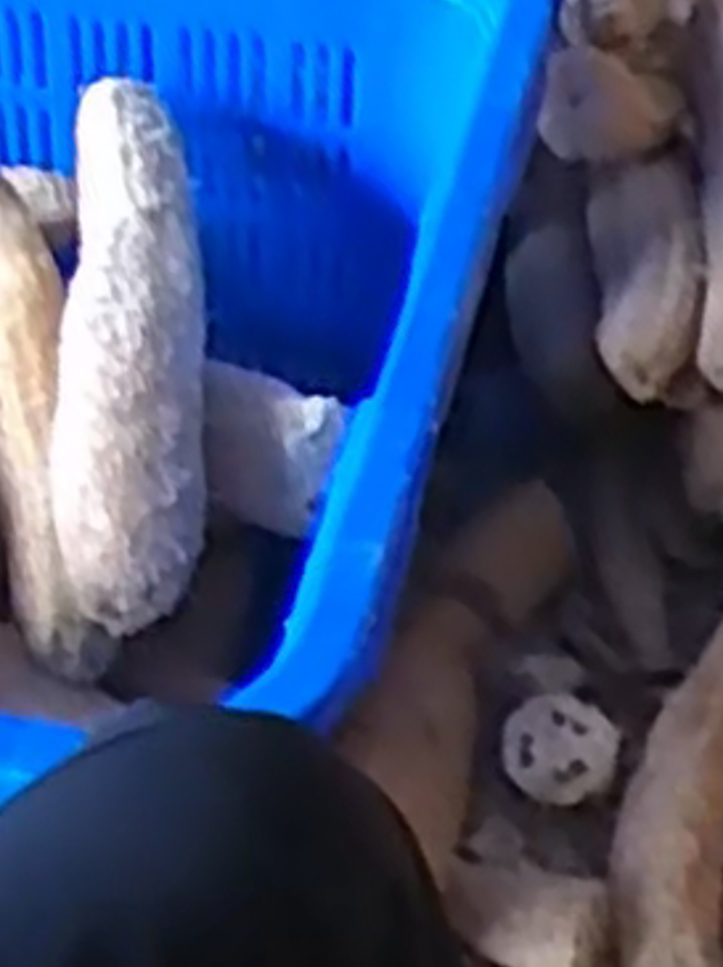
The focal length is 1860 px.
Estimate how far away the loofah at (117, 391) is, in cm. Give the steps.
Opposite edges: (128, 77), (125, 636)
Physical size ~ 27.8 cm
Size in pixels = sqrt((128 - 125)**2 + (636 - 77)**2) = 559 px
Distance from the camera = focal length * physical size / size in pixels = 1860 * 27.8 / 559 = 92.5 cm
